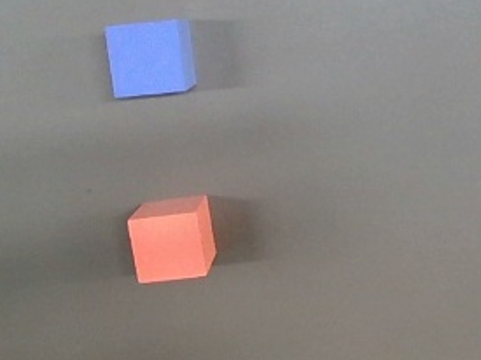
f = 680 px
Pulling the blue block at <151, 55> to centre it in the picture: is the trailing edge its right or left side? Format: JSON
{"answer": "left"}

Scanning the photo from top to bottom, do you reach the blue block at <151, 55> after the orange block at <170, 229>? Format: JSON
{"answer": "no"}

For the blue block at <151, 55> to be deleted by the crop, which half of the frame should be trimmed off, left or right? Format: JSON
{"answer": "left"}

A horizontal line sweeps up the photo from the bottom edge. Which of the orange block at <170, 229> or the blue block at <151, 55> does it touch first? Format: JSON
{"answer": "the orange block"}

